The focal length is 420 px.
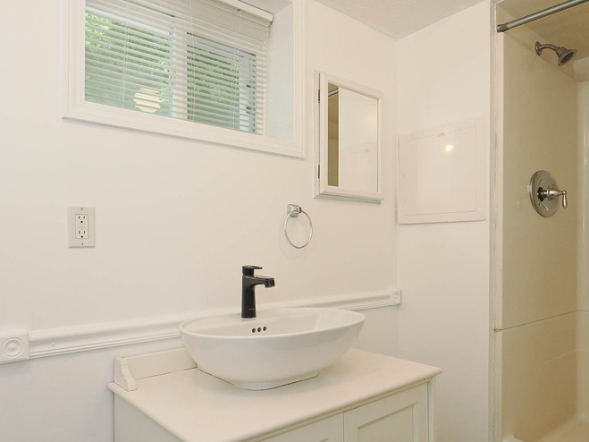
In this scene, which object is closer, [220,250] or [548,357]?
[220,250]

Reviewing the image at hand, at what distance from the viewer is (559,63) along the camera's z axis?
2162 mm

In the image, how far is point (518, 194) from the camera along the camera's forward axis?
194 cm

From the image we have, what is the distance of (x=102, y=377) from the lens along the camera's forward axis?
1.23 metres

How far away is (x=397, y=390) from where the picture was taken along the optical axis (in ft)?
3.95

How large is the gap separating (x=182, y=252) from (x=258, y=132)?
69 centimetres

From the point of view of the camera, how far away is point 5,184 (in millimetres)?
1130

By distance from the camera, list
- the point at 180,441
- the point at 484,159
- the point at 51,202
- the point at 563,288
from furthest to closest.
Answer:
1. the point at 563,288
2. the point at 484,159
3. the point at 51,202
4. the point at 180,441

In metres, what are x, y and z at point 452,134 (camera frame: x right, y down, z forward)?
(0.72, -0.39, 1.94)

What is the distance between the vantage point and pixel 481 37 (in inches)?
73.9

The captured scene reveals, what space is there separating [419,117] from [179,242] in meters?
1.34

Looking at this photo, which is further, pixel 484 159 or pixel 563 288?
pixel 563 288

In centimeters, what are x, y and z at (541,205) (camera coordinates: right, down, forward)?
(122, -7, 208)

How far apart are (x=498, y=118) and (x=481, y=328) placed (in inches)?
36.1

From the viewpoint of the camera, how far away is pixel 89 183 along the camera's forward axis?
4.11 feet

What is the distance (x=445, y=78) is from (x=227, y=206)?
3.99 ft

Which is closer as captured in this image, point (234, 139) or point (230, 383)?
point (230, 383)

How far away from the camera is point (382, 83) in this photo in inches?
83.8

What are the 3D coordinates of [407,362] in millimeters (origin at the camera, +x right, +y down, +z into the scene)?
(387, 489, 1422)

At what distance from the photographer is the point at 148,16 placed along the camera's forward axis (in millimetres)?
1560

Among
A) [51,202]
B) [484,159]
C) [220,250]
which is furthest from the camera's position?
[484,159]

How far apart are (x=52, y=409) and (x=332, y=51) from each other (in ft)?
5.56

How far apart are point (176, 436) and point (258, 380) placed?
252 millimetres
